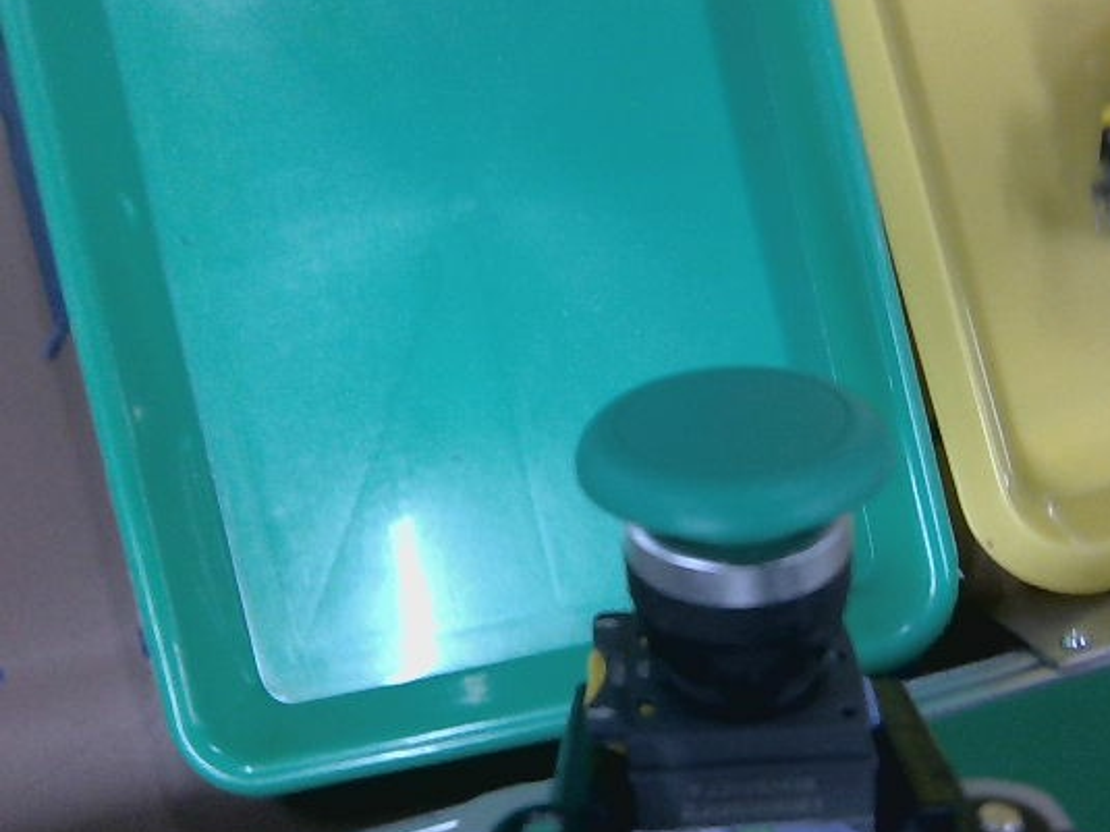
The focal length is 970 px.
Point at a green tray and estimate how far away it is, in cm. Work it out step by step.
Position in the image: (407, 175)
Opposite edges: (82, 358), (870, 195)
Apparent size = sqrt((870 - 82)**2 + (358 - 195)**2) = 805 px
Real size ~ 24.6 cm
Depth = focal length * real size / apparent size = 970 * 24.6 / 805 = 29.6 cm
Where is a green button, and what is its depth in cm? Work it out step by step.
Position in the image: (727, 455)
Opposite edges: (577, 457), (886, 457)
Apparent size = 886 - 577 = 309 px
Real size ~ 4.0 cm
Depth = focal length * real size / apparent size = 970 * 4.0 / 309 = 12.6 cm
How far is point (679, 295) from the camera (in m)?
0.317
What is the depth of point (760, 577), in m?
0.114
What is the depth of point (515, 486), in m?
0.321
